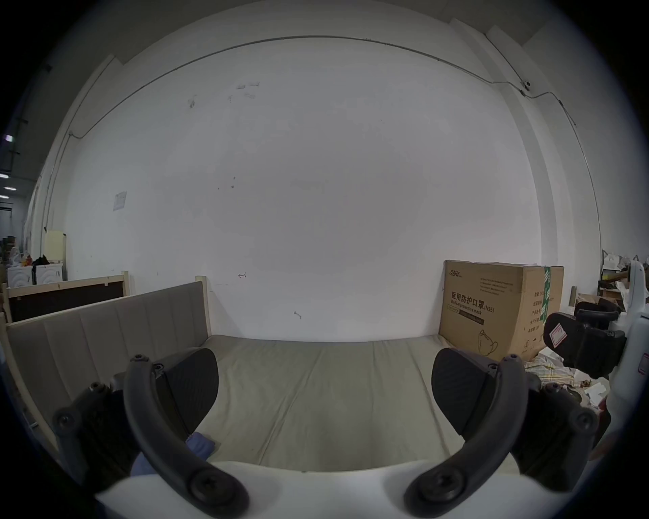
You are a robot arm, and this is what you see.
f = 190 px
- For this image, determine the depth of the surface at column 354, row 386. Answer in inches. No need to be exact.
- 25 in
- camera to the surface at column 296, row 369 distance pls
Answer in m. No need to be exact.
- 0.76 m
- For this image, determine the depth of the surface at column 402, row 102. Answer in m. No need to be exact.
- 1.03 m
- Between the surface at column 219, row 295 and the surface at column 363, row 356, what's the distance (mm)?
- 904 mm
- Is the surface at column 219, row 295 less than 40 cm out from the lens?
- nope
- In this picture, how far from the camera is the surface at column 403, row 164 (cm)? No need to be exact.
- 105 cm
